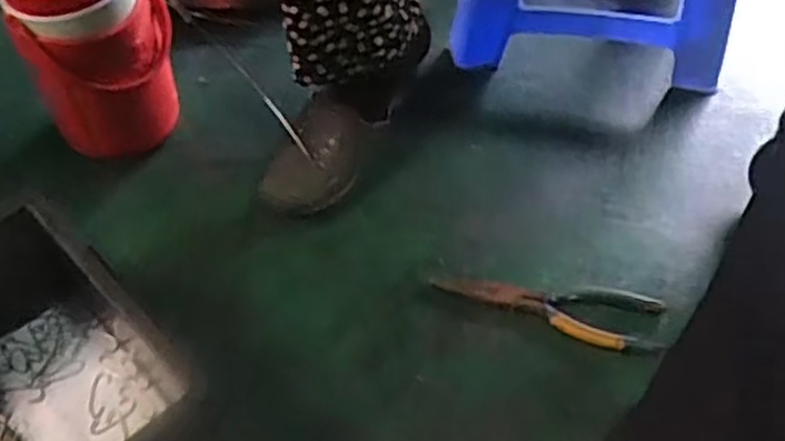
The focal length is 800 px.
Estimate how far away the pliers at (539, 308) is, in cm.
67.8
